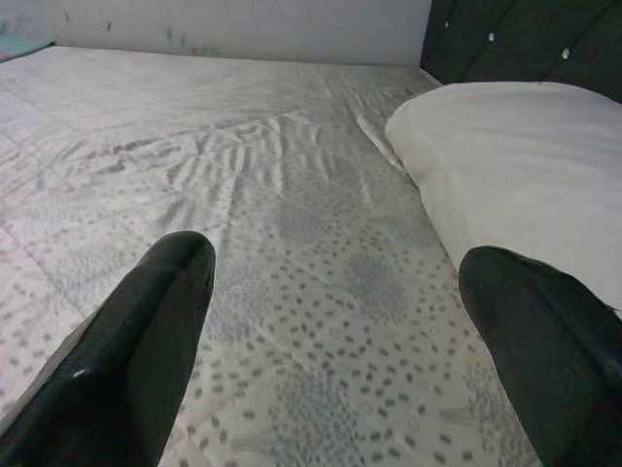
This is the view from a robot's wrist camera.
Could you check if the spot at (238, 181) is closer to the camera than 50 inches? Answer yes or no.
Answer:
yes
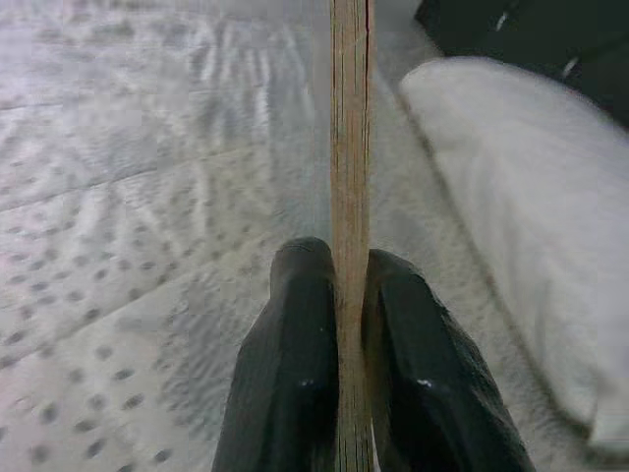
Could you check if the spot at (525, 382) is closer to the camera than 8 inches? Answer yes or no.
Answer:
no
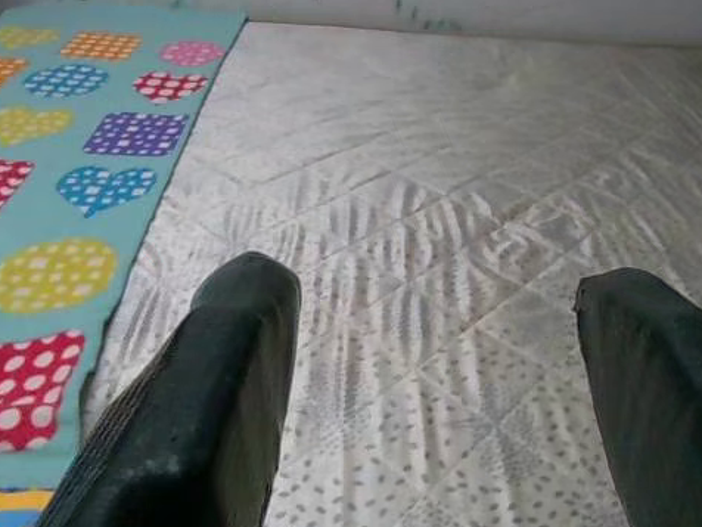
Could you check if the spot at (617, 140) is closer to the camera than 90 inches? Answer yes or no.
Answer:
yes
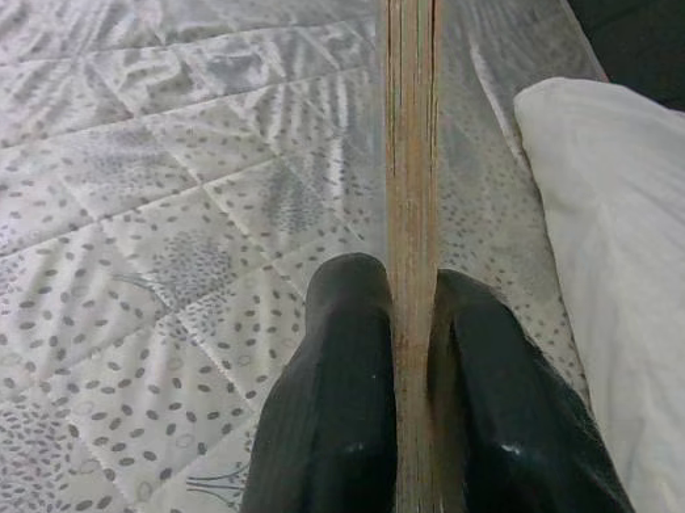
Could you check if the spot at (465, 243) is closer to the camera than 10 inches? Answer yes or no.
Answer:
no
